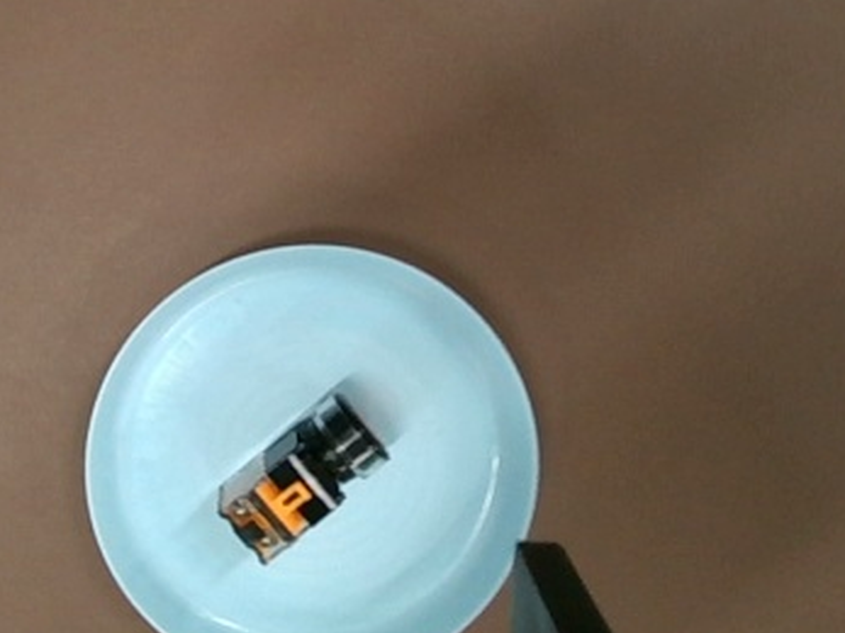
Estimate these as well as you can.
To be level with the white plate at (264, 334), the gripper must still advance 23.0 cm.
